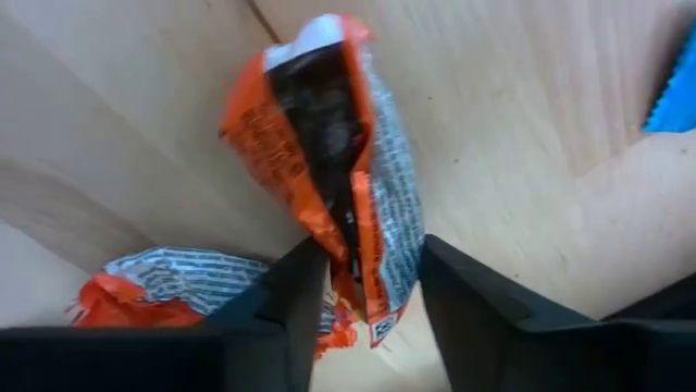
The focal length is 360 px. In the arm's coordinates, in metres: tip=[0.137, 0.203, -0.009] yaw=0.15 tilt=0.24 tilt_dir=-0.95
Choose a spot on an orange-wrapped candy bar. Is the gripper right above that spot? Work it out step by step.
Orange-wrapped candy bar: at (332, 164)
Going straight down, the gripper lands at: (380, 253)
Error right in the image ~ -0.015 m
Error up in the image ~ 0.041 m
Image right, in the arm's axes = (cos(yaw), sin(yaw)) = (cos(0.15), sin(0.15)) = (0.989, 0.149)
Image up, in the arm's axes = (-sin(yaw), cos(yaw)) = (-0.149, 0.989)
Move = error right * image right + error up * image up = -0.015 * (0.989, 0.149) + 0.041 * (-0.149, 0.989) = (-0.021, 0.038) m
Target = tip + move = (0.137, 0.203) + (-0.021, 0.038) = (0.116, 0.241) m
Length of the move = sqrt((-0.021)**2 + 0.038**2) = 0.043 m
Lined up (within 0.02 m)? 0.043 >= 0.02, so no
